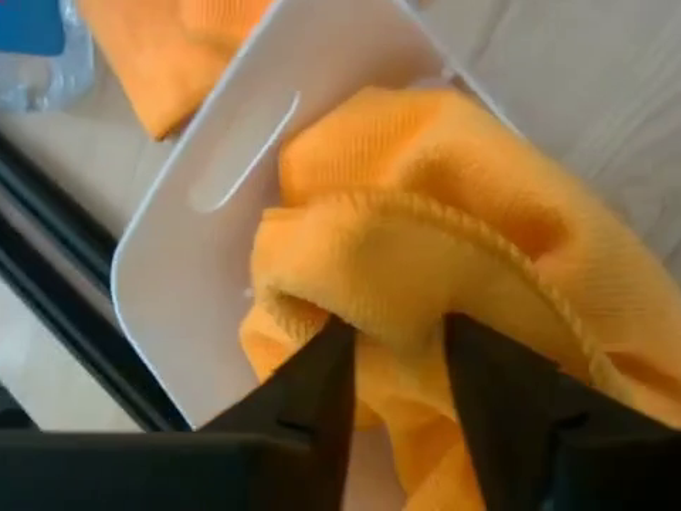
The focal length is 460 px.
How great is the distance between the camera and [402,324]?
3.99 inches

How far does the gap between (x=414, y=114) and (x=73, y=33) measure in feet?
0.753

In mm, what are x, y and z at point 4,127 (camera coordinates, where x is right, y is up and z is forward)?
(-225, 86, 312)

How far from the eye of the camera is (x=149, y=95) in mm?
233

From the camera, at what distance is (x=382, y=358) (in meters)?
0.106

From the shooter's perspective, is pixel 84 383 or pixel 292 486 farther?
pixel 84 383

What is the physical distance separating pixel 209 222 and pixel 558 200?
0.122 meters

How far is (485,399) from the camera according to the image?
0.258 ft

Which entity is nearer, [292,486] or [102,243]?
[292,486]

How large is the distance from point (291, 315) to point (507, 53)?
0.131 meters

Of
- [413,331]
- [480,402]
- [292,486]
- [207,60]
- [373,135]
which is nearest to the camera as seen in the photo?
[292,486]

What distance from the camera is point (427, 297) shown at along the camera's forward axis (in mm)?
102

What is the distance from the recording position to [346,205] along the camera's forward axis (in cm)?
10.1

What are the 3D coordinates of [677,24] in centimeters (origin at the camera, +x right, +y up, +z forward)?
(11.0, 7.5, 14.6)

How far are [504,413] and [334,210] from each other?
0.054 meters

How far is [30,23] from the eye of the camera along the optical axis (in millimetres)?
240

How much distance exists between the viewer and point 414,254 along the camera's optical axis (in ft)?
0.328

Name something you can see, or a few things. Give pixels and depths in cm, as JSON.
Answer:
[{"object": "white bin", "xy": [203, 213], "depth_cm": 17.3}, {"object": "orange towel", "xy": [493, 243], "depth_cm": 9.7}]
